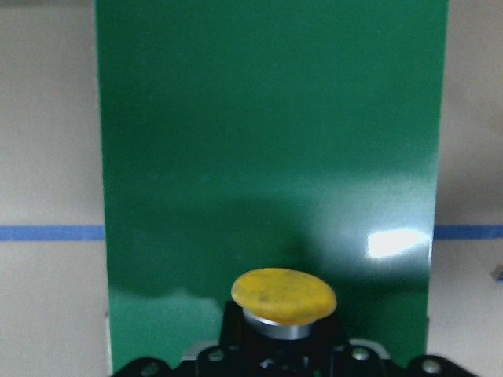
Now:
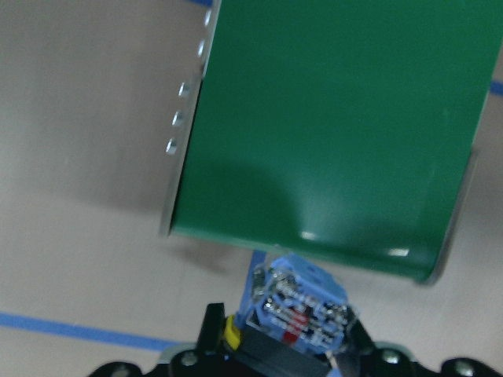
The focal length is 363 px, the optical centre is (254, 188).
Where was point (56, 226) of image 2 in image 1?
out of view
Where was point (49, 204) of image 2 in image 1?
out of view
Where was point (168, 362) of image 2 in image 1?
on the gripper
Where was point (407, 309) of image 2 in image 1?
out of view
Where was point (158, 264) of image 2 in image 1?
out of view
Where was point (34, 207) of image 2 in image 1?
out of view
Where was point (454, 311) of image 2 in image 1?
out of view
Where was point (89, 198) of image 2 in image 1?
out of view
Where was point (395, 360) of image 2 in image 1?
on the gripper
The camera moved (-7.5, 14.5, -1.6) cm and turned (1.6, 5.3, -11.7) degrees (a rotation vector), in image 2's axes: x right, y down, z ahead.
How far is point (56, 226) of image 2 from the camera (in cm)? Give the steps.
Match in image 1: out of view, so can't triangulate
Depth by eye ≈ 24.9 cm
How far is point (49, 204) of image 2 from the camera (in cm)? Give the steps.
Match in image 1: out of view, so can't triangulate
Depth by eye ≈ 24.7 cm
